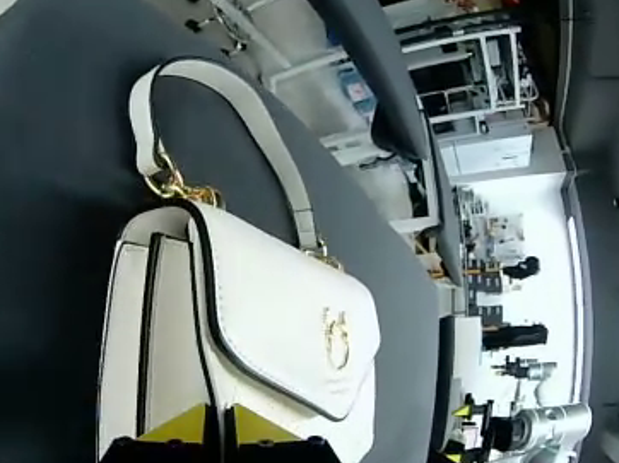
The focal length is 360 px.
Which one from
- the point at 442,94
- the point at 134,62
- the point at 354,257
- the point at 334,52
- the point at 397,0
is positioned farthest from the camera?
the point at 442,94

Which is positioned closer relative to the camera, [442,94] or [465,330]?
[465,330]

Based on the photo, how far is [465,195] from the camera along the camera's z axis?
5.637 meters

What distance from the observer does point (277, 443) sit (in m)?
0.082

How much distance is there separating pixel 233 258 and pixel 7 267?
84 millimetres

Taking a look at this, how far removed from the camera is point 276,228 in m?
0.265

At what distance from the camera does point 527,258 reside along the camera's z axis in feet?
15.294

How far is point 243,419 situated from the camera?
0.303 ft

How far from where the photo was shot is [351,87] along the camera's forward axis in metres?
3.118

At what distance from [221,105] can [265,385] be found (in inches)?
7.25

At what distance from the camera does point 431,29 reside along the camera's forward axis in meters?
2.712

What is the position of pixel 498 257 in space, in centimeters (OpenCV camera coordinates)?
(305.6, 29.3, 522.5)

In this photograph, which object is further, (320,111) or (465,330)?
(320,111)

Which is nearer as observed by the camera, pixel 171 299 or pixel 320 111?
pixel 171 299

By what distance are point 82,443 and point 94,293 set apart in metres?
0.065

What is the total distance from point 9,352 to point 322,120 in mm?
2632

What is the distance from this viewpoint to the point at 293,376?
0.127 meters

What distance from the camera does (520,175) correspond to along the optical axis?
4.861 m

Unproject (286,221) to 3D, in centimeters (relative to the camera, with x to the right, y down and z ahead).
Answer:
(-1.8, -0.8, 28.0)

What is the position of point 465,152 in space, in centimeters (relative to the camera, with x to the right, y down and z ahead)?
(223.5, -112.8, 468.7)

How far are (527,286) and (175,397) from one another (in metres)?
5.740

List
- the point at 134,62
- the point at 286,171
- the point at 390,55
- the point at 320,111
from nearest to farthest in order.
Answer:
the point at 134,62, the point at 286,171, the point at 390,55, the point at 320,111
